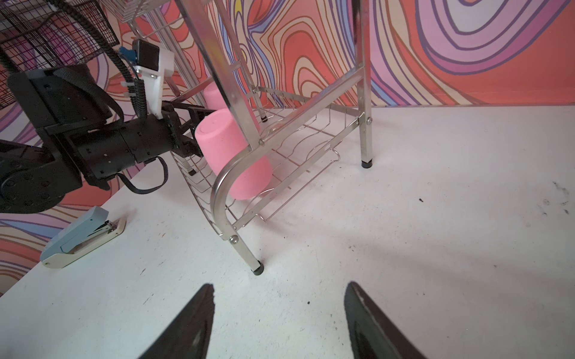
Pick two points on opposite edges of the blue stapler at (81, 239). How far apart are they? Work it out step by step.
Physical size ≈ 6.7 cm
Endpoints: (72, 222), (89, 251)
Apparent size = sqrt((89 - 72)^2 + (251 - 222)^2) = 34 px
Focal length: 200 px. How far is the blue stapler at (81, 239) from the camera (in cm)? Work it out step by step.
Distance = focal length * physical size / apparent size = 200 * 6.7 / 34 = 39.4 cm
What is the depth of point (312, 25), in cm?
42.6
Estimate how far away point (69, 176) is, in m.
0.23
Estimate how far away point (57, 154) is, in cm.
22.3
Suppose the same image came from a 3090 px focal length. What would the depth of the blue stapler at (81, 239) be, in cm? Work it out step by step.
Distance = focal length * physical size / apparent size = 3090 * 6.7 / 34 = 608.9 cm
